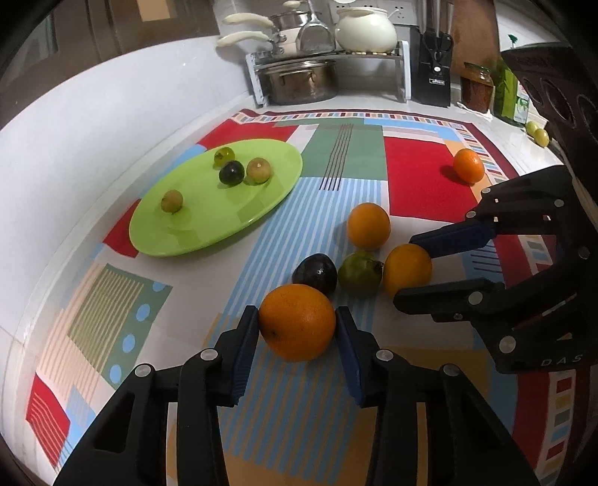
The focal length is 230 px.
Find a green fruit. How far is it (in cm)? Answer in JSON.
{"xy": [360, 274], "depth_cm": 12.5}
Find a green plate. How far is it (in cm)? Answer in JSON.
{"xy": [209, 221], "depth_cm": 21.3}
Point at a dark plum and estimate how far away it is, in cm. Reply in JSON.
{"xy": [316, 273], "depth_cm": 13.0}
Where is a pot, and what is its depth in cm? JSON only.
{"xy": [299, 82], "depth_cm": 44.3}
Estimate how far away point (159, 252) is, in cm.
17.5
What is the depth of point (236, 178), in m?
0.240
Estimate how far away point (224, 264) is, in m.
0.180
